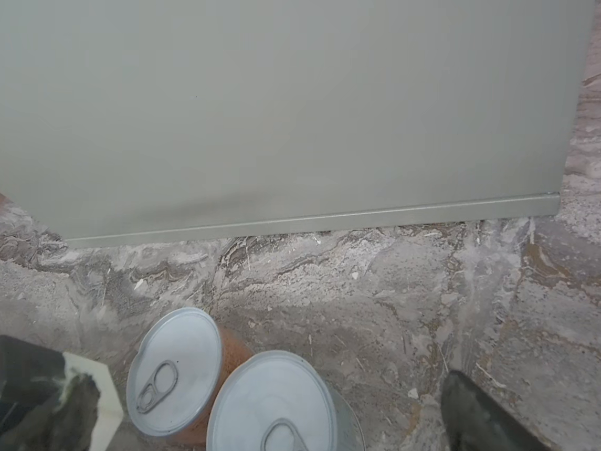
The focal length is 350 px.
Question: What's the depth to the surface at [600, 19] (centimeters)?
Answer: 34.2 cm

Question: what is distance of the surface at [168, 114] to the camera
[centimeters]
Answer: 23.9 cm

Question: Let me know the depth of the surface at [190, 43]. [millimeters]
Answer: 191 mm

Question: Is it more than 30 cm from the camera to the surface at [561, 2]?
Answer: no

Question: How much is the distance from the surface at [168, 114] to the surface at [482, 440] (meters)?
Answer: 0.235 m

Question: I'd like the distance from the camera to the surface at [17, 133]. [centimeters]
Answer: 28.1 cm

